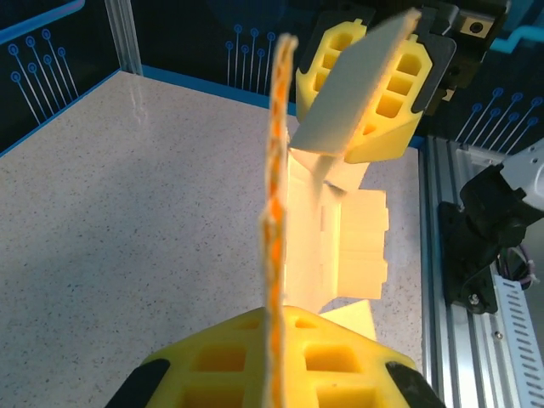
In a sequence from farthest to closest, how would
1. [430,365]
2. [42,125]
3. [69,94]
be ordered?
1. [69,94]
2. [42,125]
3. [430,365]

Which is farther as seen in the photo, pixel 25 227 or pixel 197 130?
pixel 197 130

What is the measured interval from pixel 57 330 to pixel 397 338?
1.347 feet

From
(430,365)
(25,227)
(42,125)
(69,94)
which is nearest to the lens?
(430,365)

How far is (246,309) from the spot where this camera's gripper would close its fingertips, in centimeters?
34.6

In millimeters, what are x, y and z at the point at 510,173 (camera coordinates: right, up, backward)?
(291, 36, -399)

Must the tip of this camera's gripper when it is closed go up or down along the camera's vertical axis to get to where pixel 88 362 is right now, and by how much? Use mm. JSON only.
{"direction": "down", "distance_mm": 141}

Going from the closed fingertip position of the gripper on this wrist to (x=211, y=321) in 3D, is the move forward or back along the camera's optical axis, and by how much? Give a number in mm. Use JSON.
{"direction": "forward", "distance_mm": 314}

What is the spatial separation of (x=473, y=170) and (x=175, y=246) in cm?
59.8

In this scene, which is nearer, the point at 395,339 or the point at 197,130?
the point at 395,339

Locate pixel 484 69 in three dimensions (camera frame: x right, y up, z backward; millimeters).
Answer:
(398, 251, -612)

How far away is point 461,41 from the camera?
179mm

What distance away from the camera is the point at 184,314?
0.409 metres

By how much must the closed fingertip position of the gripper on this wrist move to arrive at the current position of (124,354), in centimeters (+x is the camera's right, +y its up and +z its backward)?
(-16.8, -13.6, -27.8)

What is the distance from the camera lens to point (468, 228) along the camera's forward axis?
46.5 cm

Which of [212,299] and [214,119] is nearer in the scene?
[212,299]

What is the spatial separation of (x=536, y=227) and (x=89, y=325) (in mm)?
732

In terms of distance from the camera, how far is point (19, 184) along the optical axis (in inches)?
20.35

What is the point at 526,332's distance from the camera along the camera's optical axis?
0.441m

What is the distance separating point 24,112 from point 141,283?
42.4cm

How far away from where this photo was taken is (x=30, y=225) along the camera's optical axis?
0.468 meters

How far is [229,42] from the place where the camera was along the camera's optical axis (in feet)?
2.387

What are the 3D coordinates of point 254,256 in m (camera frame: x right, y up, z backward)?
(-0.025, -0.076, -0.477)

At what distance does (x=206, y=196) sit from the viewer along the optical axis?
0.543 meters

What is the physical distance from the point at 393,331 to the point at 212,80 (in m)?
0.673

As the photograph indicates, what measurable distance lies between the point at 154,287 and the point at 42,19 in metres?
0.529

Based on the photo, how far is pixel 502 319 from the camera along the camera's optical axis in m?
0.451
